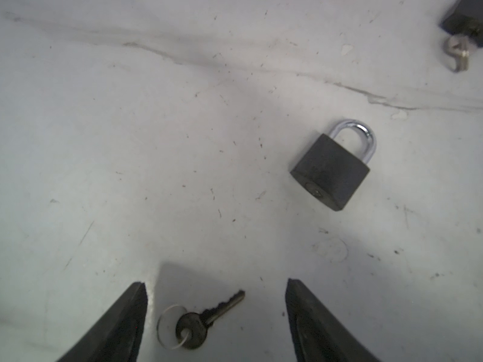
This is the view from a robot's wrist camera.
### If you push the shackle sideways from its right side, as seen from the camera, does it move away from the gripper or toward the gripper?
toward the gripper

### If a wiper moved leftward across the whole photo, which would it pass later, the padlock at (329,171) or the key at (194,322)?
the key

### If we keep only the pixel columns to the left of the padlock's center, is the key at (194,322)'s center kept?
yes

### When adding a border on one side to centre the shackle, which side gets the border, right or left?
right

